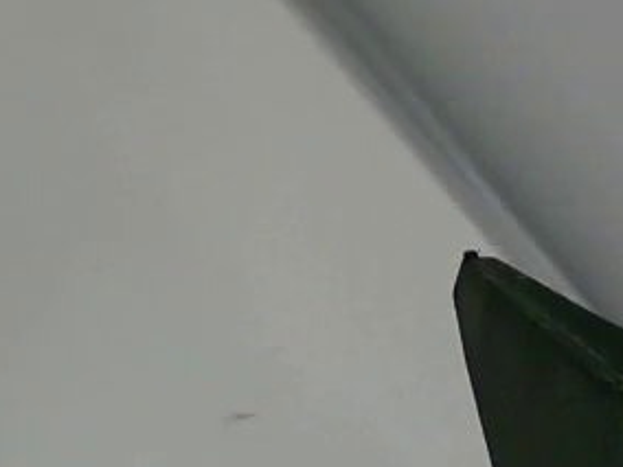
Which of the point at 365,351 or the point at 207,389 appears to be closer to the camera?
the point at 207,389

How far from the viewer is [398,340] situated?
20.94 inches

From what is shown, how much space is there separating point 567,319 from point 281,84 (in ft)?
1.501

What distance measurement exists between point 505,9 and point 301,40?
0.437 ft

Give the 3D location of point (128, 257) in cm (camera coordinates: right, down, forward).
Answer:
(-10.1, 1.3, 46.7)

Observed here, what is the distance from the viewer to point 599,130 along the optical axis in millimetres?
556

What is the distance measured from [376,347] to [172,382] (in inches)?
5.15

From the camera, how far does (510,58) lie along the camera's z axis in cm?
56.2

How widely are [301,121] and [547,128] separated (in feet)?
0.539

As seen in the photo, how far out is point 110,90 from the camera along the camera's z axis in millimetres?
495

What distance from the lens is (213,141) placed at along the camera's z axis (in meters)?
0.516

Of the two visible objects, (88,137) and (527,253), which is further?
(527,253)

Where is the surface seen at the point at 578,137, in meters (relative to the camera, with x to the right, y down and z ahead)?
(0.172, -0.063, 0.569)

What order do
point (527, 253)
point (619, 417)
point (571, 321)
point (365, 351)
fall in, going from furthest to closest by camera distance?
point (527, 253), point (365, 351), point (571, 321), point (619, 417)

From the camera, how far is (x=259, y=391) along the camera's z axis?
479 millimetres

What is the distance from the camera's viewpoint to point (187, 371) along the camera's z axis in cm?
46.3

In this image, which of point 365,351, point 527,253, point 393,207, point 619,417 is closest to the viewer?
point 619,417

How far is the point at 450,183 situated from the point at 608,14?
15.3 centimetres

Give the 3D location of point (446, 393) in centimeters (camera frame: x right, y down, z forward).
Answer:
(8.1, 9.6, 53.7)

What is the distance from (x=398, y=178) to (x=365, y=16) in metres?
0.125

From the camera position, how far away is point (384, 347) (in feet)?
1.727

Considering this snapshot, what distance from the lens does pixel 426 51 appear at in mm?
596

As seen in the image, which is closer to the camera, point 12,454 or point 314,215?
point 12,454
